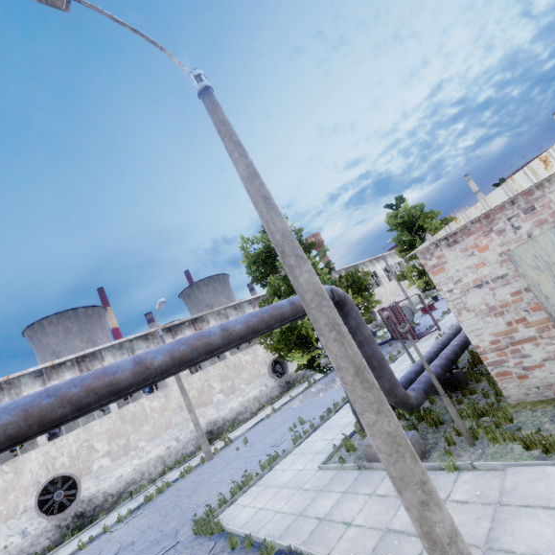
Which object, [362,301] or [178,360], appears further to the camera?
[362,301]

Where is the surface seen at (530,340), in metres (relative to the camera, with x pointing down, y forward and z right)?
(1.67, 8.16, 6.66)

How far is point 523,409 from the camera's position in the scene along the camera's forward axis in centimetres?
821

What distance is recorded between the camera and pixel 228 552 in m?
8.45

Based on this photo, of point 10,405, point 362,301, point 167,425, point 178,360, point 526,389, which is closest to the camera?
point 10,405

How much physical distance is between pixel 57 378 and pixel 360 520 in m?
21.1

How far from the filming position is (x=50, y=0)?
13.7ft

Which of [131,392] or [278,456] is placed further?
[278,456]

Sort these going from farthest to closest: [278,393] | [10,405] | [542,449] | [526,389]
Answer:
[278,393]
[526,389]
[542,449]
[10,405]

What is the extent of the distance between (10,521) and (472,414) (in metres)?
23.2

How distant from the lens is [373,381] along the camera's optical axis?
13.0ft

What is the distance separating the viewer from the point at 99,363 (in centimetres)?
2194

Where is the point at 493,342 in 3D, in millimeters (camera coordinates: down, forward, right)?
(1849, 8775, 6108)

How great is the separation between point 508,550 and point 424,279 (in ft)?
60.6

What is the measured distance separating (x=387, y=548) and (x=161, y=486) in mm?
16066

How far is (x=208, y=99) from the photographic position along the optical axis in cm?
494

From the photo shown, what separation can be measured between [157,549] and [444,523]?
37.7 feet

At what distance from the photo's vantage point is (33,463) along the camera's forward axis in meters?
17.8

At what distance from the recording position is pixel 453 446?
8152 millimetres

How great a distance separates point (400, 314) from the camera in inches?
961

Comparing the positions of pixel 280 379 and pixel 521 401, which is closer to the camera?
pixel 521 401

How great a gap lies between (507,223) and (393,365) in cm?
1353

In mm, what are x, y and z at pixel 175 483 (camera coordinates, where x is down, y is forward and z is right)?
(12023, 17878, -5937)
